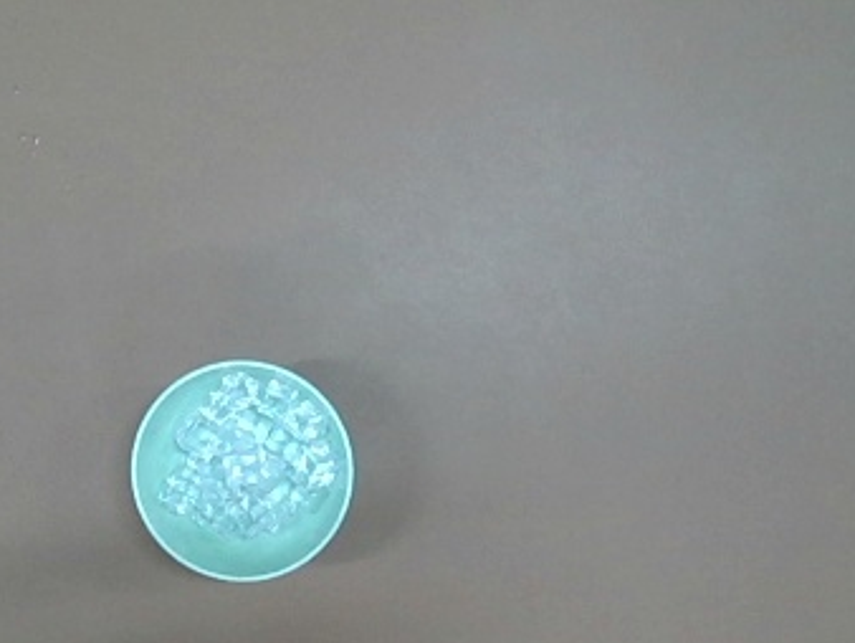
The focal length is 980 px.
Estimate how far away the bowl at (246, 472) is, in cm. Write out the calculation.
Real span ~ 13.7 cm
Edges: (130, 470), (352, 470)
Span in the image = 352 - 130 = 222 px
Depth = focal length * real span / span in the image = 980 * 13.7 / 222 = 60.5 cm
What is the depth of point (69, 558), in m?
0.65
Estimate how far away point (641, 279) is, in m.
0.64
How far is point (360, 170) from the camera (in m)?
0.63
